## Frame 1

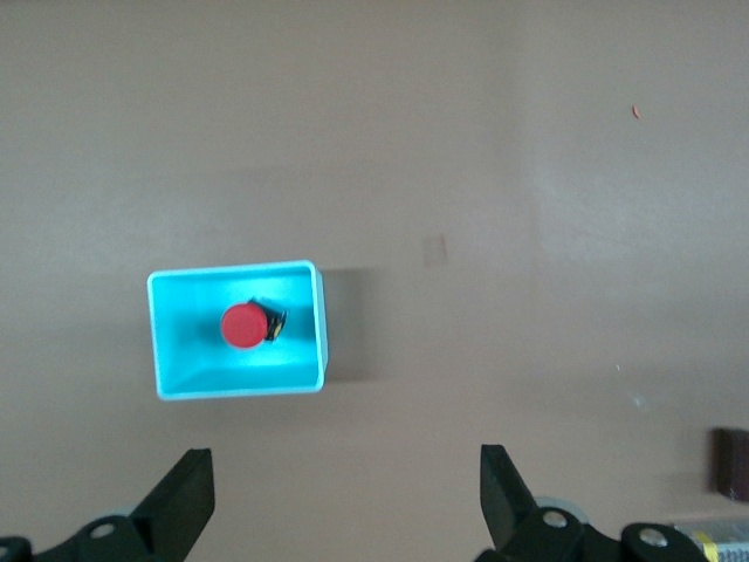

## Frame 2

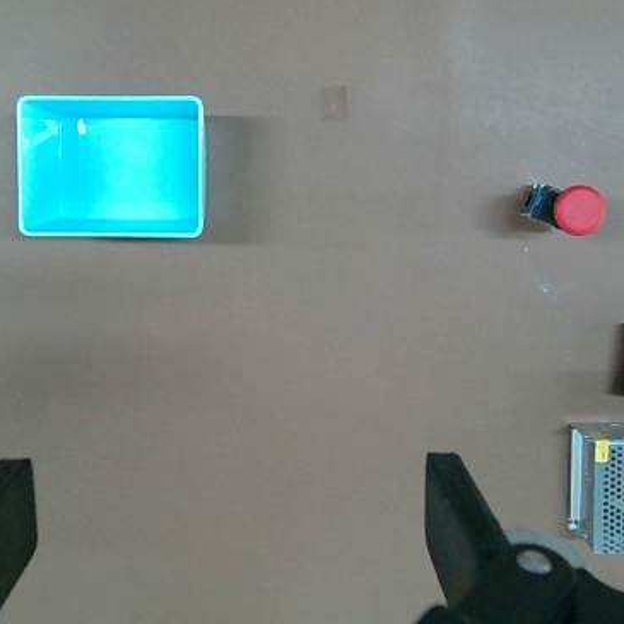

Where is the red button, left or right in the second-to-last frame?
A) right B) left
B) left
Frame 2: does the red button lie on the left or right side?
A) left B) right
B) right
